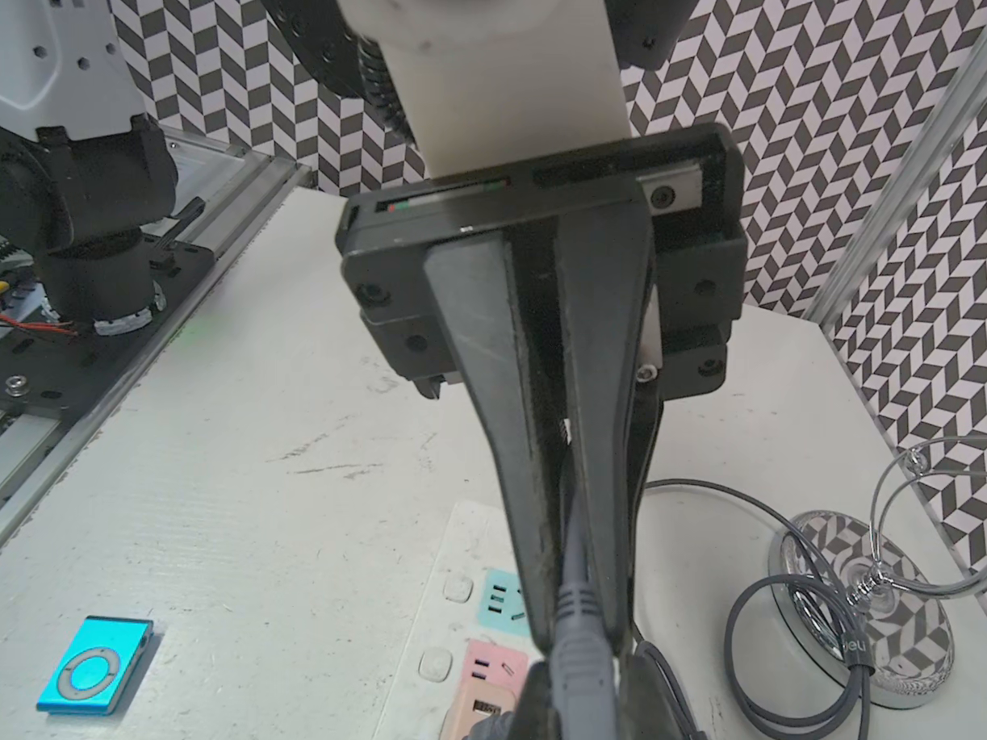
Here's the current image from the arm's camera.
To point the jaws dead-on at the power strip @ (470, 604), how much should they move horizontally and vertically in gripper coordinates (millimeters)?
Move 51 millimeters to the left and 184 millimeters down.
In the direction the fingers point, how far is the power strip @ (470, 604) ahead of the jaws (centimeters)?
Close to 17.9 centimeters.
